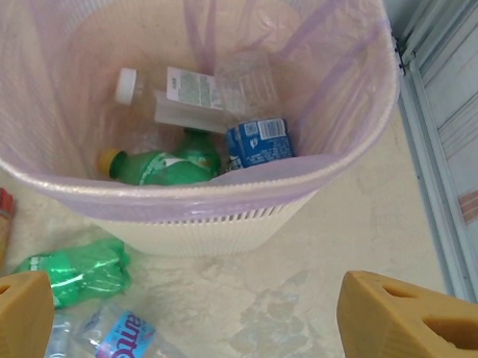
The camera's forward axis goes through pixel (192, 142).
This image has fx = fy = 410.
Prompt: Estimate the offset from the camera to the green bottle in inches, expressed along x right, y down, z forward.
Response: [-1.1, 0.9, 15.8]

